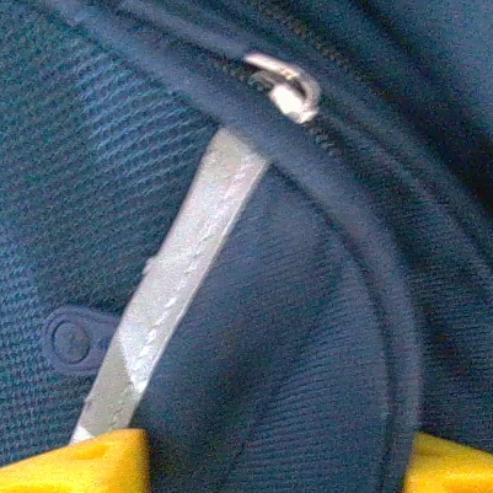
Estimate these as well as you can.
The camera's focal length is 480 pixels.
How far across, left or right, is the bag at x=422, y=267 from the jaws in mm? No need to be exact.
29 right

Along the direction of approach, how far does the bag lie ahead of the tips in mm? No need to be exact.
8

Where does the bag lie vertically with respect to the gripper's line of approach, according to the wrist camera in mm? No need to be exact.
36 up

